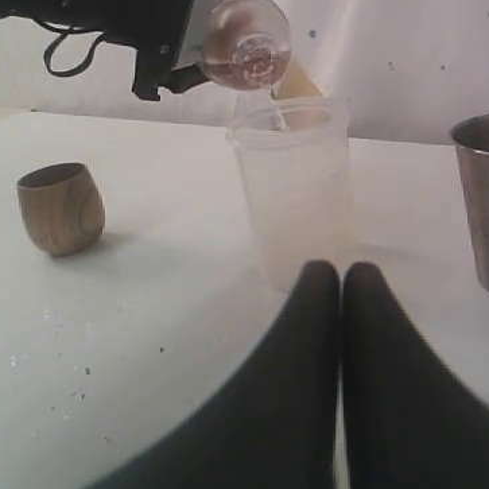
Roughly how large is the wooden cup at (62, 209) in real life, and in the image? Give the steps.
Actual size ≈ 9.6 cm
Edge pixels: (48, 167), (76, 251)
Size in the image = √((76 − 48)² + (251 − 167)²) = 89 px
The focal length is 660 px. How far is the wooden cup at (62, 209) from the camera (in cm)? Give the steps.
Depth = focal length × actual size / size in the image = 660 × 9.6 / 89 = 71.2 cm
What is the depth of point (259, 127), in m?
0.54
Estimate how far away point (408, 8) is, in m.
0.83
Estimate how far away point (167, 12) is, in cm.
48.1
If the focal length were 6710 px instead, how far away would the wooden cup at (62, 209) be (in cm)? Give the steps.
Depth = focal length × actual size / size in the image = 6710 × 9.6 / 89 = 723.8 cm
